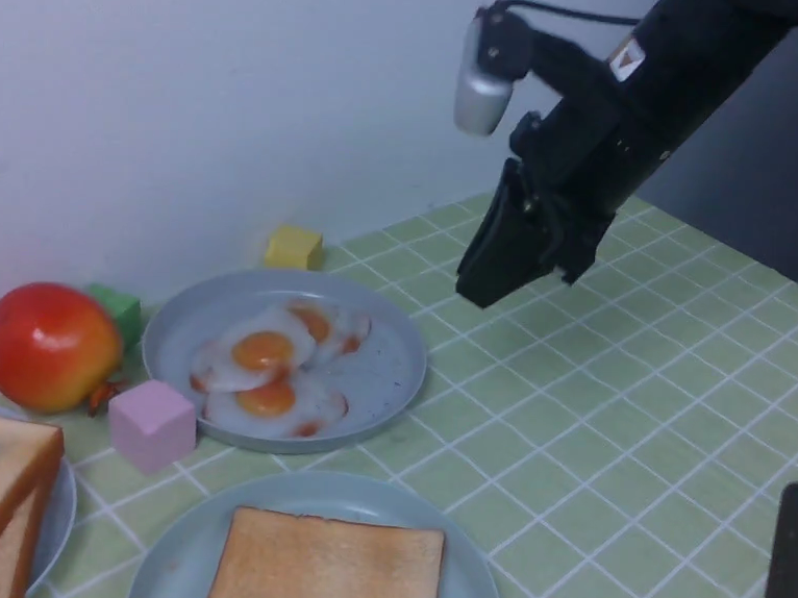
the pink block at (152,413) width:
2.0 in
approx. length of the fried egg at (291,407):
3.5 in
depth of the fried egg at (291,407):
24.6 in
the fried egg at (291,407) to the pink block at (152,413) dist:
3.9 in
